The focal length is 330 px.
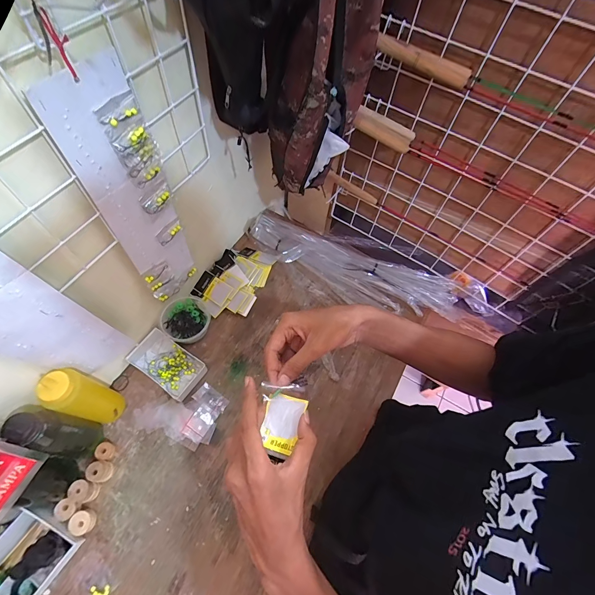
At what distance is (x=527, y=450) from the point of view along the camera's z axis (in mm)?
272

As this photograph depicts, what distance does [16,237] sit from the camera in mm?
349

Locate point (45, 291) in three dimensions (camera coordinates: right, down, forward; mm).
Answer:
(-289, -7, 372)

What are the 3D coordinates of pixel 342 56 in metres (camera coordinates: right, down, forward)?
(0.063, -0.336, 0.452)

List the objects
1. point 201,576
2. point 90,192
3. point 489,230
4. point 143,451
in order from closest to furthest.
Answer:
point 90,192 < point 201,576 < point 143,451 < point 489,230

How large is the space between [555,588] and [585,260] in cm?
55.1

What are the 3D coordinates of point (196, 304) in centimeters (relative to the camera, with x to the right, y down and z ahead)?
(-21.6, 1.5, 69.3)

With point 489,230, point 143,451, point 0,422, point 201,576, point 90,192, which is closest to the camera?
point 90,192

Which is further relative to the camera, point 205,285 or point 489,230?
point 205,285

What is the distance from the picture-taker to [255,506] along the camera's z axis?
0.309 m

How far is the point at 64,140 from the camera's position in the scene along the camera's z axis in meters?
0.328

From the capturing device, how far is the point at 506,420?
0.317 meters

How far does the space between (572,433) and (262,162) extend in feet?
2.464

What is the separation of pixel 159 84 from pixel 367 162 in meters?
0.424

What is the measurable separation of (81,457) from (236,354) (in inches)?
12.54

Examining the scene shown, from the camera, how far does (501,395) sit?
0.351 metres

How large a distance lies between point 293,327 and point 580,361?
271mm

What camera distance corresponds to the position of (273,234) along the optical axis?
0.776 metres

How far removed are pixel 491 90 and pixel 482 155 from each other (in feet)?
0.388

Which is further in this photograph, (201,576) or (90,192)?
(201,576)

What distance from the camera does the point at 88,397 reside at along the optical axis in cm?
51.7

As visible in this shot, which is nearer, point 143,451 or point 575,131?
point 575,131

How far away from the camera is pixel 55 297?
1.271ft
